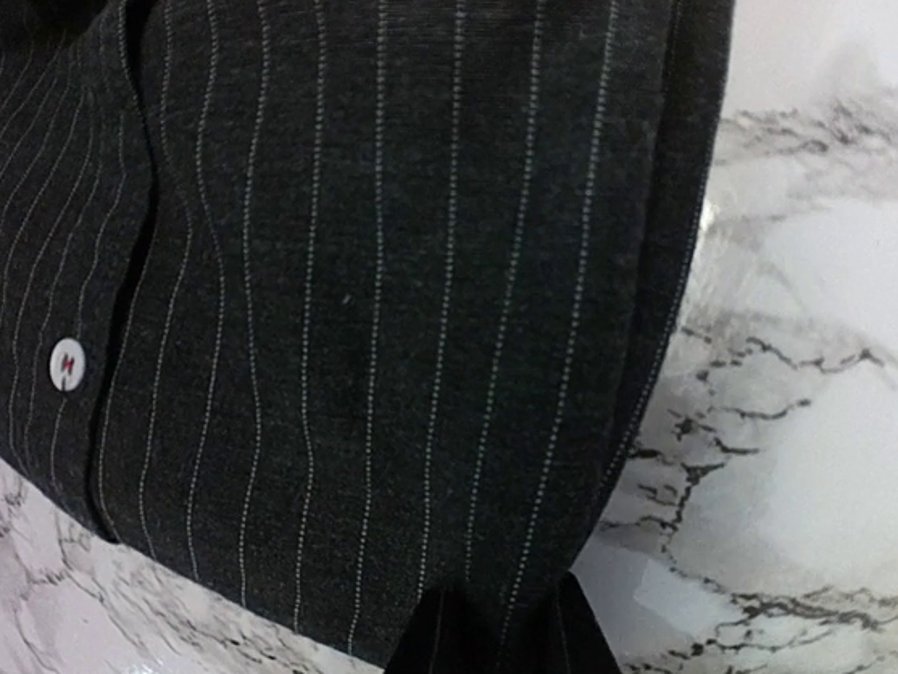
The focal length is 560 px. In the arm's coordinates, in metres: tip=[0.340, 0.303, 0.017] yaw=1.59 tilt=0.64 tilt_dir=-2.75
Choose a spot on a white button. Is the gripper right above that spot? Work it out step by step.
White button: pixel (68, 357)
Where the gripper would land: (482, 610)
Offset right in the image ≈ -0.110 m
Offset up in the image ≈ 0.048 m
Image right, in the arm's axes = (cos(yaw), sin(yaw)) = (cos(1.59), sin(1.59)) = (-0.019, 1.000)
Image up, in the arm's axes = (-sin(yaw), cos(yaw)) = (-1.000, -0.019)
Move = offset right × image right + offset up × image up = -0.110 × (-0.019, 1.000) + 0.048 × (-1.000, -0.019) = (-0.046, -0.111) m
Target = tip + move = (0.340, 0.303) + (-0.046, -0.111) = (0.294, 0.192) m
Distance to move = √((-0.046)² + (-0.111)²) = 0.120 m
Lined up (within 0.02 m)? 0.120 ≥ 0.02, so no
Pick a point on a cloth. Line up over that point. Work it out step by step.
Cloth: pixel (352, 208)
Where the gripper would land: (482, 610)
Offset right in the image ≈ -0.023 m
Offset up in the image ≈ 0.074 m
Image right, in the arm's axes = (cos(yaw), sin(yaw)) = (cos(1.59), sin(1.59)) = (-0.019, 1.000)
Image up, in the arm's axes = (-sin(yaw), cos(yaw)) = (-1.000, -0.019)
Move = offset right × image right + offset up × image up = -0.023 × (-0.019, 1.000) + 0.074 × (-1.000, -0.019) = (-0.074, -0.024) m
Target = tip + move = (0.340, 0.303) + (-0.074, -0.024) = (0.266, 0.279) m
Distance to move = √((-0.074)² + (-0.024)²) = 0.078 m
Lined up before the move (within 0.02 m)? 0.078 ≥ 0.02, so no
